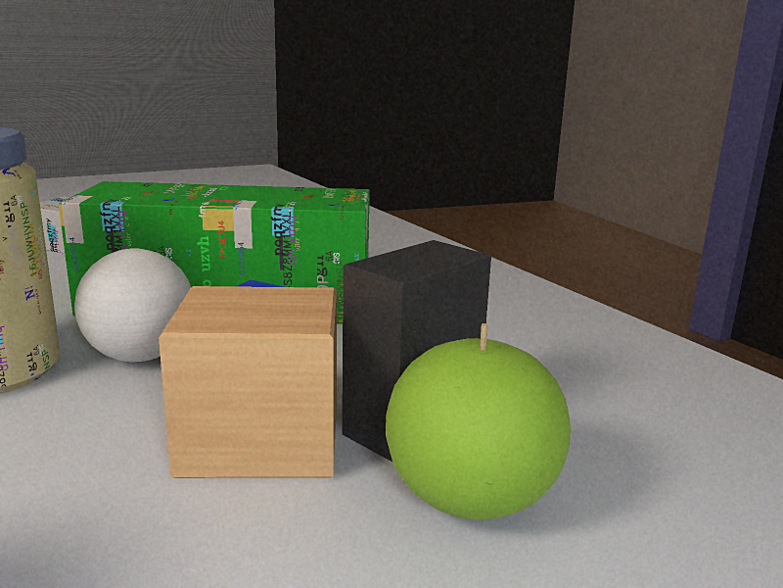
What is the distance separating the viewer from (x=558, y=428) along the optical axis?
26.6cm

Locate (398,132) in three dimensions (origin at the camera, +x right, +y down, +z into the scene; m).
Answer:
(0.036, -0.792, 3.544)

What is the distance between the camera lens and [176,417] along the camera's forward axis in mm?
297

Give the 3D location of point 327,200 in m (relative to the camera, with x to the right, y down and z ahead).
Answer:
(-0.043, -0.062, 0.479)

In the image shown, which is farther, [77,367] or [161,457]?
[77,367]

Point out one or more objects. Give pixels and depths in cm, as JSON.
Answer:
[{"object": "box", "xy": [403, 323], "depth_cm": 30.0}, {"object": "ball", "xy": [129, 303], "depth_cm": 37.9}]

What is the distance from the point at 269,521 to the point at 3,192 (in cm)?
20.5

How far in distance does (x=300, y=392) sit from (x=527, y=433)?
9.4cm

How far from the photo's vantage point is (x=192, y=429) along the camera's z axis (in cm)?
29.9

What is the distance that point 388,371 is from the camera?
31.1 cm

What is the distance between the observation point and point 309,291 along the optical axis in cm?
33.6

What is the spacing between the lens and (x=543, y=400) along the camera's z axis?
0.264 m

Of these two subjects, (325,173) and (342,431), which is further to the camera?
(325,173)

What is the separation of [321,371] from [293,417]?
24 mm

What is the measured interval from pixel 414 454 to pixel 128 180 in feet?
2.464

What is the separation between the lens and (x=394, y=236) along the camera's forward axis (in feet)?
2.262

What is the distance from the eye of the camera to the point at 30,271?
1.206 feet
